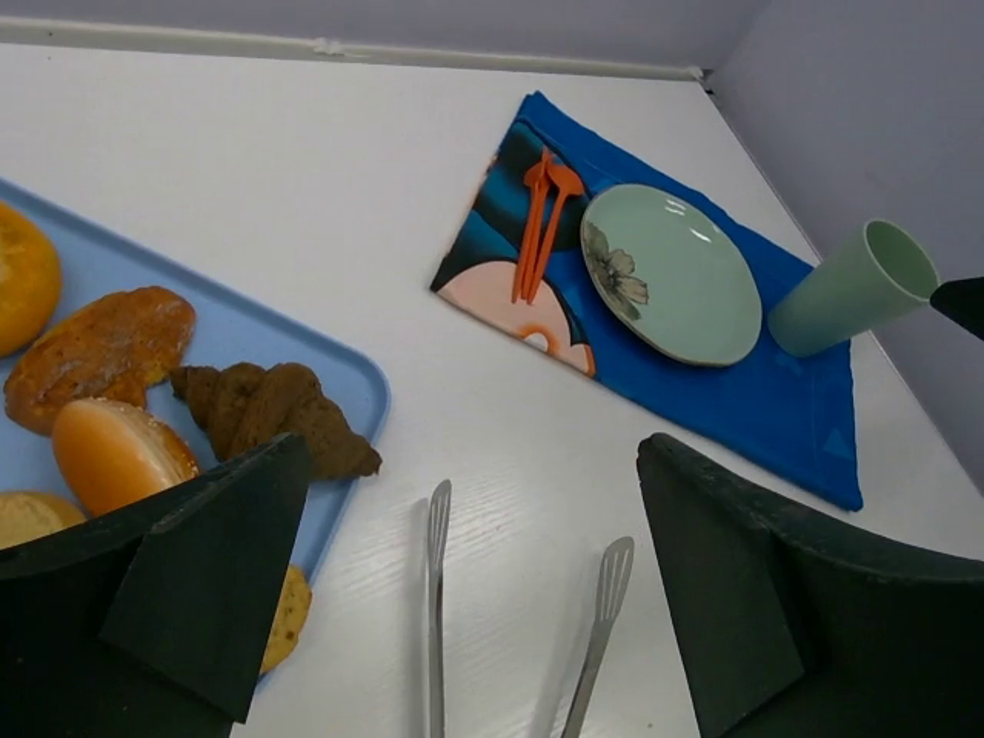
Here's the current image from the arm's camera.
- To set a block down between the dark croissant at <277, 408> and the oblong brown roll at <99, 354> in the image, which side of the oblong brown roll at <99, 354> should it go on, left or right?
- right
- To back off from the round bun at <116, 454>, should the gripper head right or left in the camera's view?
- right
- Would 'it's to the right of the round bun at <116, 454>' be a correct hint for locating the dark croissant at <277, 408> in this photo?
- yes
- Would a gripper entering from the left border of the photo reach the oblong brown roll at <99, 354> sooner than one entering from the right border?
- yes
